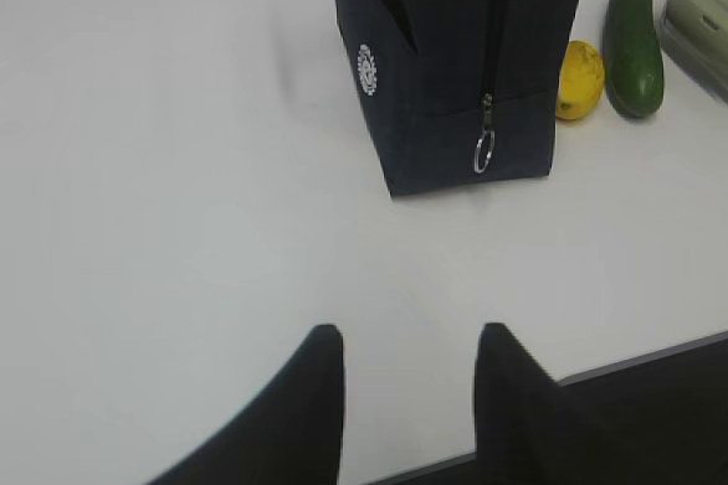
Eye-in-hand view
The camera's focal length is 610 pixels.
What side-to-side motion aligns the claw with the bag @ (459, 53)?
28 millimetres to the right.
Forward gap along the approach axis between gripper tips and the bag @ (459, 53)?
236 millimetres.
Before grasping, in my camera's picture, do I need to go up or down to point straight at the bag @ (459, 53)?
Up.
